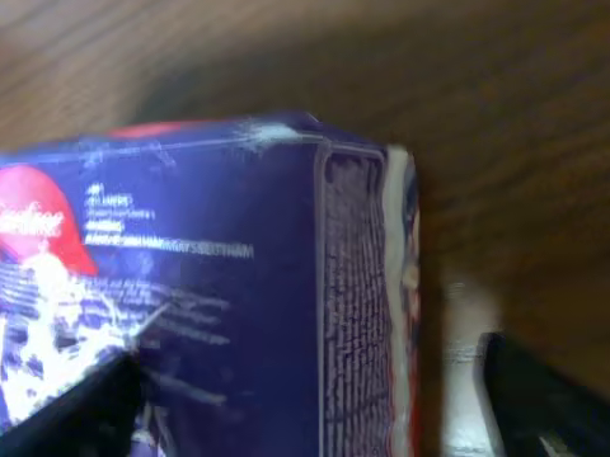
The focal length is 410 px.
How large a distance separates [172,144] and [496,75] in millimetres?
85

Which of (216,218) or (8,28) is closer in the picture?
(216,218)

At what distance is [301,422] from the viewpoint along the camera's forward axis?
0.250 ft

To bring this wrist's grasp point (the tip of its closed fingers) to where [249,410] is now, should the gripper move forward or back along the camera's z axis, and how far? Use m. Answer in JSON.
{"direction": "back", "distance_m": 0.017}

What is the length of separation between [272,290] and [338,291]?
0.013 meters

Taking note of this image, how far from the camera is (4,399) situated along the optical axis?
0.400ft

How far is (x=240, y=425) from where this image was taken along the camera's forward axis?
7.8 cm

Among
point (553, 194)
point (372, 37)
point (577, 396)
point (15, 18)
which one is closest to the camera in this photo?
point (577, 396)

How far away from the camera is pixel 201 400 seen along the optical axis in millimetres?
82

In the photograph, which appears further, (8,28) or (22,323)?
(8,28)

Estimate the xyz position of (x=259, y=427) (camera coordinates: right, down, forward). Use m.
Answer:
(-0.008, 0.037, 0.077)

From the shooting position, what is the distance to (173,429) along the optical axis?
86 millimetres

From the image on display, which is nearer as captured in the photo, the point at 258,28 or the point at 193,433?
the point at 193,433

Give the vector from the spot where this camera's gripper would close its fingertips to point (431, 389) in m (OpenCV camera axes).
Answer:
(0.038, 0.012, 0.024)

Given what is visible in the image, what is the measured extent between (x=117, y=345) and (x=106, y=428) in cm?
2.0

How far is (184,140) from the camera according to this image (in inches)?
3.26

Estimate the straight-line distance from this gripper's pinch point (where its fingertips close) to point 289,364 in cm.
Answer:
2.1

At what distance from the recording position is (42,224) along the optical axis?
0.107 metres

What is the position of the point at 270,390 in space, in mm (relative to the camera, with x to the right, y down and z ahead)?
(-6, 30, 76)

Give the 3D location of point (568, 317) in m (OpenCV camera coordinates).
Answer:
(0.065, 0.022, 0.102)

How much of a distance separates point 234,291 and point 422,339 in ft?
0.218

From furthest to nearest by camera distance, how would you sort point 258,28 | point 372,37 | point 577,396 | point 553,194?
point 258,28 → point 372,37 → point 553,194 → point 577,396

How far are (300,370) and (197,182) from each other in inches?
1.60

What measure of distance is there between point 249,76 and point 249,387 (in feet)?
0.361

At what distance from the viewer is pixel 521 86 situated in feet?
0.346

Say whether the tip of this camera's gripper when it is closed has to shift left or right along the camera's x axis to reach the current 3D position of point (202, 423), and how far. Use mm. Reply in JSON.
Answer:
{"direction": "left", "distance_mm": 19}

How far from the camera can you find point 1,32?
23.1cm
